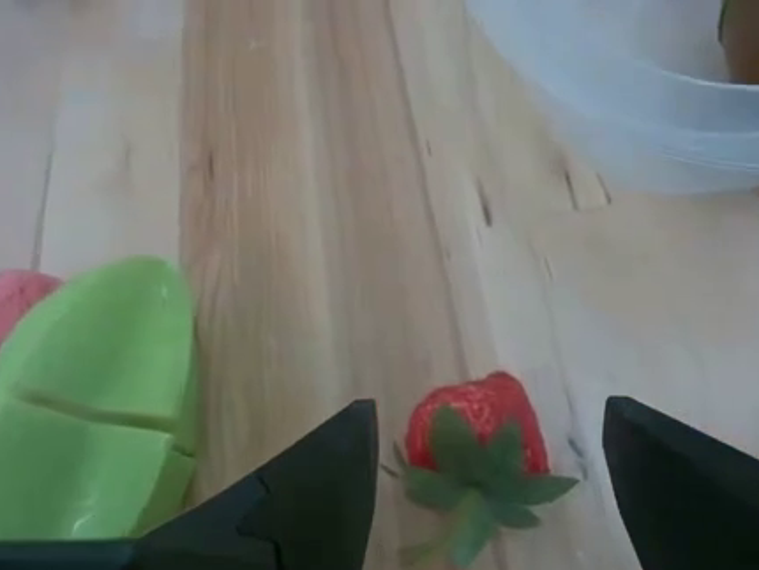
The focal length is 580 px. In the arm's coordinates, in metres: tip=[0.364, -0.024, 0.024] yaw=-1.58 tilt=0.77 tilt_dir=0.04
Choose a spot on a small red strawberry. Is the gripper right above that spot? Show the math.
Small red strawberry: pixel (473, 461)
Spot straight below the gripper: (492, 429)
Gap right in the picture ~ -0.003 m
Gap up in the picture ~ -0.006 m
Picture right, in the arm's axes = (cos(yaw), sin(yaw)) = (cos(-1.58), sin(-1.58)) = (-0.009, -1.000)
Picture up, in the arm's axes = (-sin(yaw), cos(yaw)) = (1.000, -0.009)
Move = gap right * picture right + gap up * picture up = -0.003 * (-0.009, -1.000) + (-0.006) * (1.000, -0.009) = (-0.006, 0.003) m
Target = tip + move = (0.364, -0.024) + (-0.006, 0.003) = (0.358, -0.021) m
Length of the move = sqrt((-0.006)**2 + 0.003**2) = 0.007 m
Lined up (within 0.02 m)? 0.007 < 0.02, so yes
